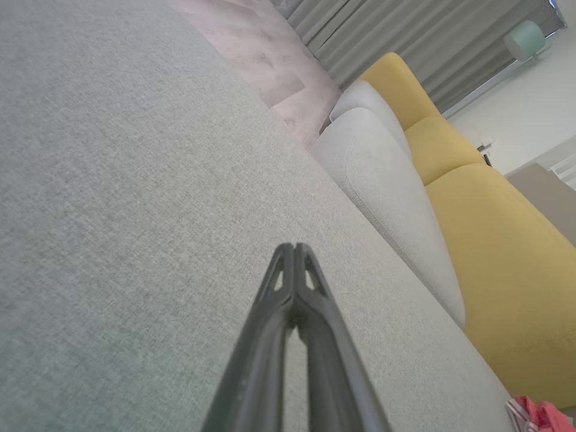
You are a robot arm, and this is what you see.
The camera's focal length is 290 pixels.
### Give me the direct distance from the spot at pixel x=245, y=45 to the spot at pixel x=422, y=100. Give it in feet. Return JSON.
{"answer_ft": 5.4}

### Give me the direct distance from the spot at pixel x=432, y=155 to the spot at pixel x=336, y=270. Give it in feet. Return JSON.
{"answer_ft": 6.1}

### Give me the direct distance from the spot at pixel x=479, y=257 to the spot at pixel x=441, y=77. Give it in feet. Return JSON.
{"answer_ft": 9.7}

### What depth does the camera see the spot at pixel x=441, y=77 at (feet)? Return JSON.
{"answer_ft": 10.5}

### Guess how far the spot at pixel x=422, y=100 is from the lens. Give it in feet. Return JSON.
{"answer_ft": 8.3}

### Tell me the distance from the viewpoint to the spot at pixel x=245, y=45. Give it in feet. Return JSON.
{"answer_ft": 5.6}

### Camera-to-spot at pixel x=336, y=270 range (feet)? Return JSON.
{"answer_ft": 0.9}

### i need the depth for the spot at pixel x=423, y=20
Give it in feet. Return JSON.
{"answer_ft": 9.8}

